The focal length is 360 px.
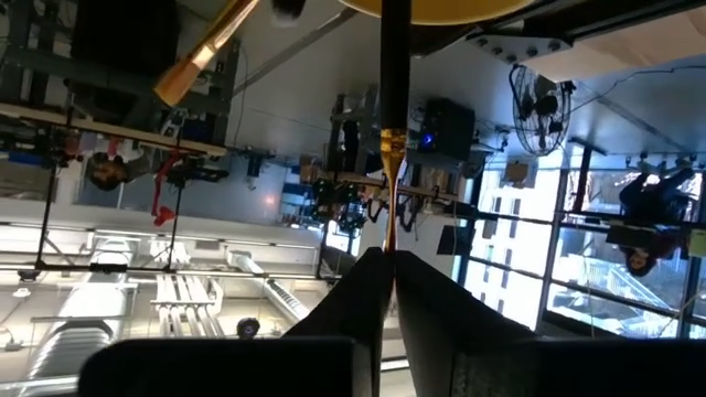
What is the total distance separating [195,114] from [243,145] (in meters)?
3.104

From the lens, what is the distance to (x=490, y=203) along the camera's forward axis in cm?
476.7

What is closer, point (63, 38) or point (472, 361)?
point (472, 361)

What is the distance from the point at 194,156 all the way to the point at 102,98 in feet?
2.172

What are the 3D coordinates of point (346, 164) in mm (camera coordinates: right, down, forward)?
(-86, -343, 3323)

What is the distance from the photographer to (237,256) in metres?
5.369

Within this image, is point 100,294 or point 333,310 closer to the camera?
point 333,310

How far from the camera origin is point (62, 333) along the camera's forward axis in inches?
123.40

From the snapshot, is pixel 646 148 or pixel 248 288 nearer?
pixel 646 148

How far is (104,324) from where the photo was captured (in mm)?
3397

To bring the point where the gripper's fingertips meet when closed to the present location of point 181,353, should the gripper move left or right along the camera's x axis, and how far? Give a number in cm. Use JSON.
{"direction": "left", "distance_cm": 2.8}

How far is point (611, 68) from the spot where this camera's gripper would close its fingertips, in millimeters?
389

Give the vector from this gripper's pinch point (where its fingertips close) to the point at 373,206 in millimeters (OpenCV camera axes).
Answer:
(170, 32, 3645)

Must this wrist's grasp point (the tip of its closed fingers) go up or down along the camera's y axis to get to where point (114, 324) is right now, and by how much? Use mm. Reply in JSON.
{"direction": "down", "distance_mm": 1193}

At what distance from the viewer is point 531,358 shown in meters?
0.038

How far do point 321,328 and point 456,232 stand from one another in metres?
4.211

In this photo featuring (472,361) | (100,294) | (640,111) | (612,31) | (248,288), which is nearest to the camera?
(472,361)

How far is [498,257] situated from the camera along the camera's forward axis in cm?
487.8

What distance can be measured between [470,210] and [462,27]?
4.068m

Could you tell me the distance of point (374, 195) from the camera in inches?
140.42

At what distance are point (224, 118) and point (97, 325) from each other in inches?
96.67

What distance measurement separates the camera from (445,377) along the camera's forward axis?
6.4 centimetres

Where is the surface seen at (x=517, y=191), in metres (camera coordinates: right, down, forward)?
(2.107, -0.137, 4.644)

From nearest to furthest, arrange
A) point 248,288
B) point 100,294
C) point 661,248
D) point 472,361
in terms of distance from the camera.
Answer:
point 472,361
point 661,248
point 100,294
point 248,288

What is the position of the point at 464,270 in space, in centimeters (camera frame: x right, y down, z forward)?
(157.9, 100.1, 518.6)

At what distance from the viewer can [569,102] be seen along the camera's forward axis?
5.900 feet

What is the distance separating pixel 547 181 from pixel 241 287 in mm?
4460
